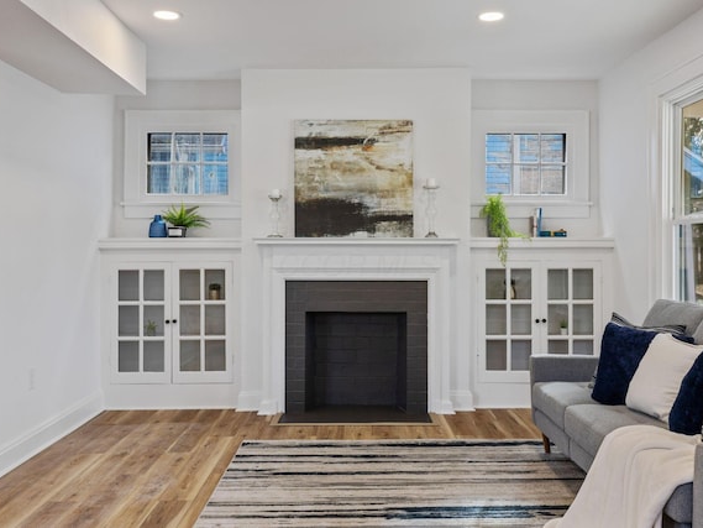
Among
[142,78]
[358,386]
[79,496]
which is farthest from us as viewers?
[358,386]

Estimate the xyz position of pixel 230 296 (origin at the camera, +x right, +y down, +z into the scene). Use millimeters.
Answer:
(-967, 256, 5176)

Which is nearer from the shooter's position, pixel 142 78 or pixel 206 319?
pixel 142 78

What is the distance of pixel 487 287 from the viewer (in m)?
5.21

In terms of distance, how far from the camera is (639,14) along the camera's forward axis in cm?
386

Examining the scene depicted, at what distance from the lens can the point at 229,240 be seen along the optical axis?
510cm

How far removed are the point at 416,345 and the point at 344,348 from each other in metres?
0.58

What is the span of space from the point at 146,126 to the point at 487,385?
3500mm

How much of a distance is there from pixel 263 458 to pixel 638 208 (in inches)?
122

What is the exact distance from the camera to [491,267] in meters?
5.16

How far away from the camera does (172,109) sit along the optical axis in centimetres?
538

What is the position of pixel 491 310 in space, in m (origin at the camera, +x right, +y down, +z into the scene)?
(1.13, 0.38, 5.22)

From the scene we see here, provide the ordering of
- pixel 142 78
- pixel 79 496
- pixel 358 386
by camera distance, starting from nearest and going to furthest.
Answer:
pixel 79 496 → pixel 142 78 → pixel 358 386

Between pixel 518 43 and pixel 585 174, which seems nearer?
pixel 518 43

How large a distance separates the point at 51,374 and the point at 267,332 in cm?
151

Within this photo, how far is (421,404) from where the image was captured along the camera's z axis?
489 cm

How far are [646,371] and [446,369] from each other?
6.74ft

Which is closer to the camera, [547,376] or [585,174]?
[547,376]

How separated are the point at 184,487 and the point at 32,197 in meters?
2.01

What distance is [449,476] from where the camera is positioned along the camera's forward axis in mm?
3513

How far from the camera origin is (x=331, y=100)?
5037 millimetres

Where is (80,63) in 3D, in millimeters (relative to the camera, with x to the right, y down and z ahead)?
(-1508, -1115, 3621)

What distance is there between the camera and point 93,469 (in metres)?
3.71
